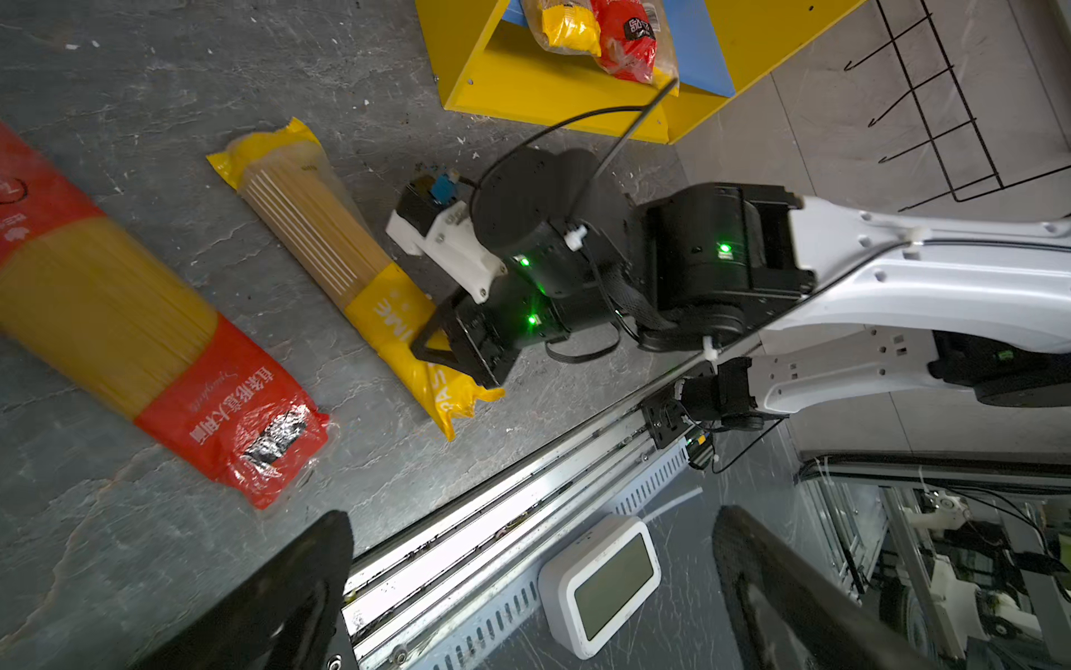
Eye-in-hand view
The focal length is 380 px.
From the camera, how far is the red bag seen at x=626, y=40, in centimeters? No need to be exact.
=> 40 centimeters
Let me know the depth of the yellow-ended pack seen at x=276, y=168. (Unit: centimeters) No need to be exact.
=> 31 centimeters
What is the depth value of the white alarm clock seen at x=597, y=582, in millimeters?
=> 386 millimeters
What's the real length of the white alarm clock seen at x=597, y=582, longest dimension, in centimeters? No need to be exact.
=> 14 centimeters
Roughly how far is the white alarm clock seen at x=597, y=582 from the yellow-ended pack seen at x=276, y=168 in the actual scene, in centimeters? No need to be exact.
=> 47 centimeters
